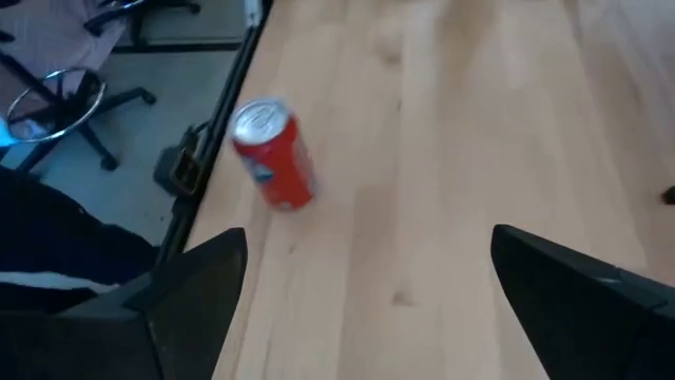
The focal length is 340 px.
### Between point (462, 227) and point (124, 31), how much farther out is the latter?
1.709 meters.

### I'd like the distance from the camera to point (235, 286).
Roughly 0.097 meters from the viewpoint.

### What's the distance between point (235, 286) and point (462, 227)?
Roughly 0.309 meters in a straight line.

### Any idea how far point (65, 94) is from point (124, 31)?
~0.681 meters

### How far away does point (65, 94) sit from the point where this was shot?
Roughly 1.620 meters from the viewpoint.

